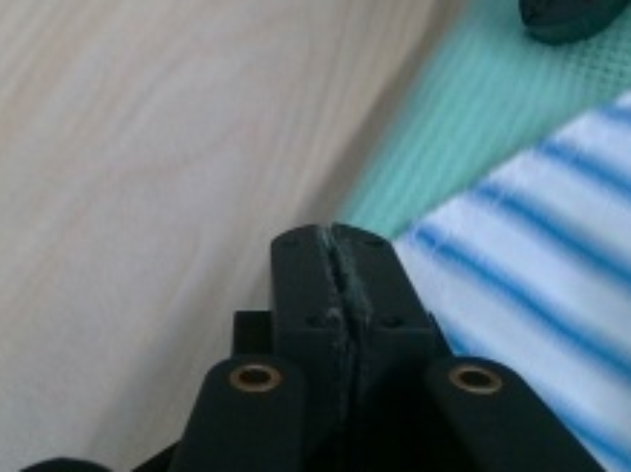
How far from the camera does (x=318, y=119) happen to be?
0.517 feet

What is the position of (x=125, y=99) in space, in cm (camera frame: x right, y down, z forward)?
(-4.8, -3.4, 15.4)

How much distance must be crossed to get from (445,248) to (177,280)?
0.059 metres

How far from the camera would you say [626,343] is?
0.123 metres

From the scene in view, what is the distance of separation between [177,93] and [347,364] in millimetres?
101

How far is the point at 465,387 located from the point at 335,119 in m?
0.098

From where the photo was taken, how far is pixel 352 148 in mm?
156

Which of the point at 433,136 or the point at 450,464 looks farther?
the point at 433,136

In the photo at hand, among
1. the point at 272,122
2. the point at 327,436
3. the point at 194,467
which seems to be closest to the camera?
the point at 194,467

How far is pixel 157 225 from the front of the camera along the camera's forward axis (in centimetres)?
14.3

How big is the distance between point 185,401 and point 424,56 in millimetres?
106

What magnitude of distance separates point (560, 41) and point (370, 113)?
46 millimetres

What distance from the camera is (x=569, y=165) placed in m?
0.134

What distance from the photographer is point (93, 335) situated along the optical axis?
0.133 metres

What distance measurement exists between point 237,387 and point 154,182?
0.088m

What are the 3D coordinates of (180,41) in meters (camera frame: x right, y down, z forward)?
(-0.036, -0.051, 0.162)

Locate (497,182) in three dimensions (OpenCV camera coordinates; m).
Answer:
(0.037, -0.011, 0.131)

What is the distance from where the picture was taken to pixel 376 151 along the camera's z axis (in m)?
0.156

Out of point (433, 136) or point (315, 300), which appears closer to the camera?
point (315, 300)

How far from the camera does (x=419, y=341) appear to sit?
79 millimetres

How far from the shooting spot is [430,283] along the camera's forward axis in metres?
0.122

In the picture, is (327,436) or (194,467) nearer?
(194,467)

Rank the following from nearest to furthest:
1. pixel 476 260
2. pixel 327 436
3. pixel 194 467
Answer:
pixel 194 467 → pixel 327 436 → pixel 476 260
